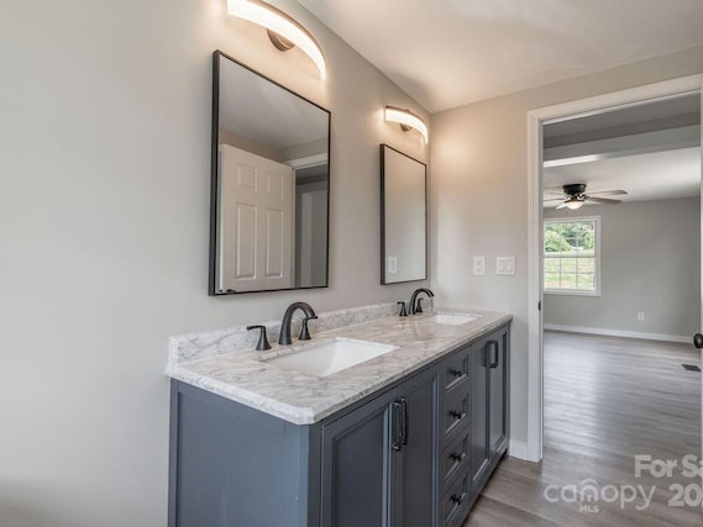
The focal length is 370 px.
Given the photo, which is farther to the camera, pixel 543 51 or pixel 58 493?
pixel 543 51

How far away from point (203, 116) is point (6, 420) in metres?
0.99

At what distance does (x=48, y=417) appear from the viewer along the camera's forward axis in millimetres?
974

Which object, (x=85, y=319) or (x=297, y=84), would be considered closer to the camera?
(x=85, y=319)

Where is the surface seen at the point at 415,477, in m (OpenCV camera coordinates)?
(0.22, 0.73, 1.26)

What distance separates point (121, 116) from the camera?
109cm

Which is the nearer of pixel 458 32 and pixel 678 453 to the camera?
pixel 458 32

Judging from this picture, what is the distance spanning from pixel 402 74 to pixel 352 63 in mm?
383

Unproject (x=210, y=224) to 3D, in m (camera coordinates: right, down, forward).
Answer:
(-0.48, -0.14, 1.30)

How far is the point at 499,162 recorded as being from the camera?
7.82ft

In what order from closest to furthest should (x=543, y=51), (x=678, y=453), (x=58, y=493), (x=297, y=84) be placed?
(x=58, y=493) → (x=297, y=84) → (x=543, y=51) → (x=678, y=453)

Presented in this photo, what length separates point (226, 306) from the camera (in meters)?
1.36

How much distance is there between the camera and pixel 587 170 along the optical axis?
13.5 feet

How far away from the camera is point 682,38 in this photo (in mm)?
1763

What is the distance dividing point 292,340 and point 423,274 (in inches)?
51.9

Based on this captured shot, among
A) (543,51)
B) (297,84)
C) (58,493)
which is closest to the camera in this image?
(58,493)

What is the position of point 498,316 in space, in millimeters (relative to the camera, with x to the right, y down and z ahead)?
(891, 321, 2214)

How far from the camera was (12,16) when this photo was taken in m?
0.92

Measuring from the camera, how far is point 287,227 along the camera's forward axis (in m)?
1.55

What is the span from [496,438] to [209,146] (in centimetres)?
209

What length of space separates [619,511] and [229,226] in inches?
88.3

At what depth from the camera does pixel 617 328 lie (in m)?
6.00

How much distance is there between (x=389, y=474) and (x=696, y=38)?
2437 millimetres
